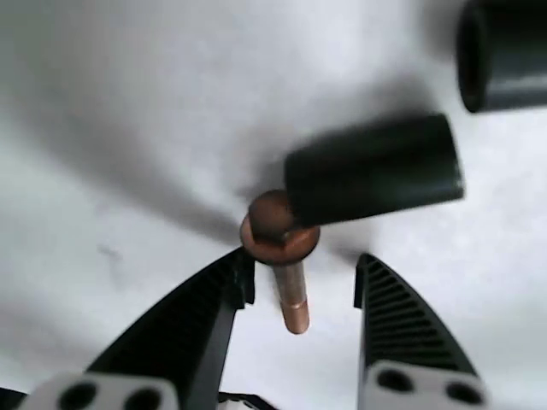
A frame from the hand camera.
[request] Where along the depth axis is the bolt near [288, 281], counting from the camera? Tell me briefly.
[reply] Looking through the camera, the bolt near [288, 281] is about 13.5 cm away.
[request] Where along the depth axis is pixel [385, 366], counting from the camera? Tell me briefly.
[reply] Looking through the camera, pixel [385, 366] is about 7.8 cm away.
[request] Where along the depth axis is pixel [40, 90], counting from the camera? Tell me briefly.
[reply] Looking through the camera, pixel [40, 90] is about 9.9 cm away.
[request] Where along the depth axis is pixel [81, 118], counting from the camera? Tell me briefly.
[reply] Looking through the camera, pixel [81, 118] is about 10.4 cm away.
